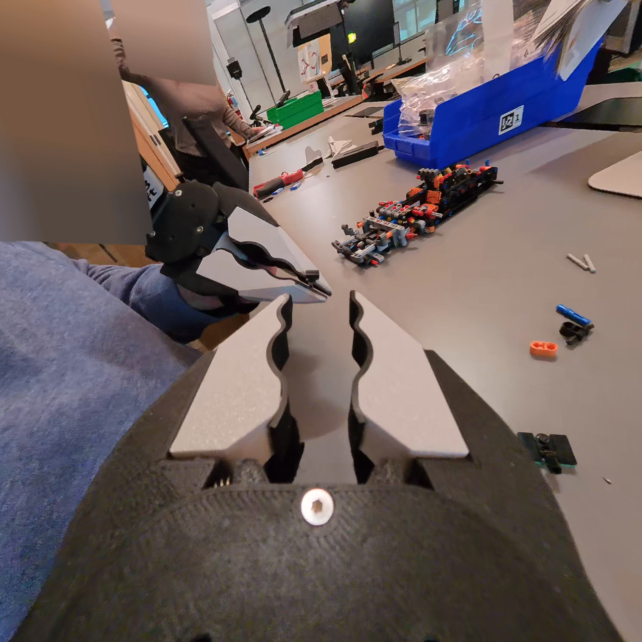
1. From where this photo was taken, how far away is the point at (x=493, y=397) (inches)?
Its depth is about 7.5 in.
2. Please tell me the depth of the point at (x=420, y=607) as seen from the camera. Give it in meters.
It's 0.039 m away.
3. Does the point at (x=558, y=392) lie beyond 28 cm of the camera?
Nope
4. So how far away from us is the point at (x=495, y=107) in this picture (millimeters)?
It's about 445 mm away.
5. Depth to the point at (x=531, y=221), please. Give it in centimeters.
Roughly 31.0 cm from the viewpoint.
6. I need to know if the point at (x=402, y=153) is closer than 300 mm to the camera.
Nope
